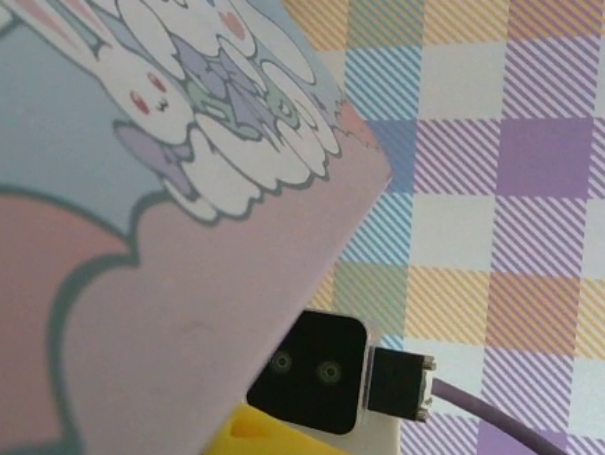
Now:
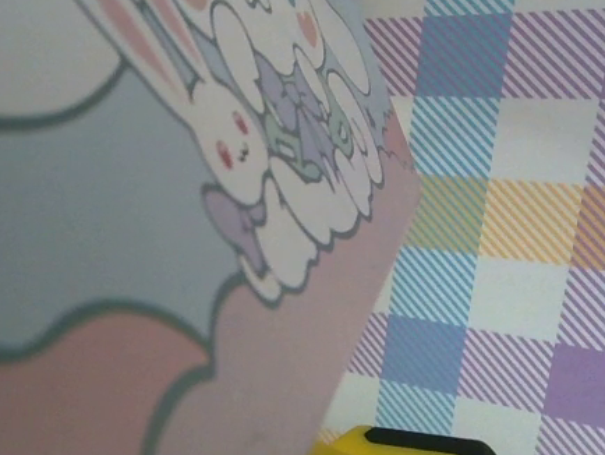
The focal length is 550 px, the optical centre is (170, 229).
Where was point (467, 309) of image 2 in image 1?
hidden
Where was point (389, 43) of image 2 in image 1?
hidden
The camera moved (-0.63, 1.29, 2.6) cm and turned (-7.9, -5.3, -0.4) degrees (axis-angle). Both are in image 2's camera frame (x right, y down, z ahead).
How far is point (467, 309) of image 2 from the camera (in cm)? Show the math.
In image 1: hidden, so can't triangulate
Depth ≈ 63.7 cm
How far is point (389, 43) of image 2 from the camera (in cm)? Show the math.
In image 1: hidden, so can't triangulate
Depth ≈ 63.2 cm
